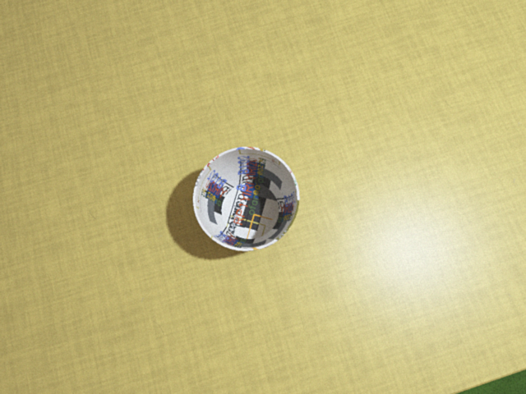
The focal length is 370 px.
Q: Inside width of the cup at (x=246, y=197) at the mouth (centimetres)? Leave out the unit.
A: 7
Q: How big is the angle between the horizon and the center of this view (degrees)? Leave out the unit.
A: 78
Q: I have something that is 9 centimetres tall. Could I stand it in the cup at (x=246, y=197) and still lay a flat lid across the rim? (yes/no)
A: No
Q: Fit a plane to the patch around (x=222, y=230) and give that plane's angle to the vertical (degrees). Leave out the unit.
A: 22
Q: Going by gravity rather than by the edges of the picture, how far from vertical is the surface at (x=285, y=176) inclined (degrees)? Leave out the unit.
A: 6
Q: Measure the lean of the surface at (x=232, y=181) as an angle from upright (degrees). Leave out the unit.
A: 25
